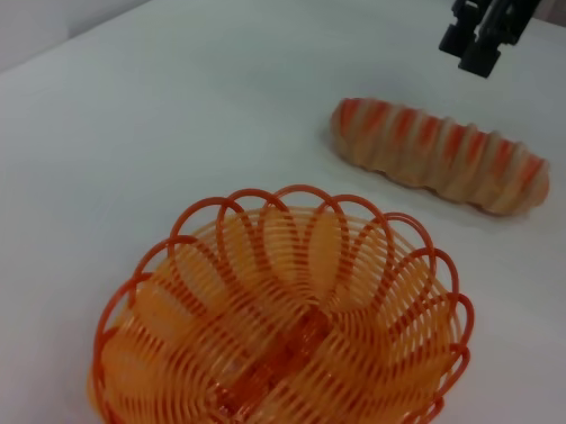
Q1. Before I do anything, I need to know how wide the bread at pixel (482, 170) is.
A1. 4.6 cm

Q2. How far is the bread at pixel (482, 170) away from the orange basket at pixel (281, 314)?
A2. 17.3 cm

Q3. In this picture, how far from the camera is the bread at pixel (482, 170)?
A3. 41.6 cm

